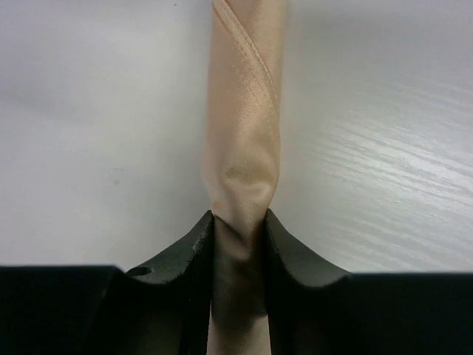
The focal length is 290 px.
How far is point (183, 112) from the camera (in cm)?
16.2
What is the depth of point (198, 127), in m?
0.16
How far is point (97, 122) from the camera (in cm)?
17.3
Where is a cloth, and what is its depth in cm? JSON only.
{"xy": [240, 166], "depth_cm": 12.0}
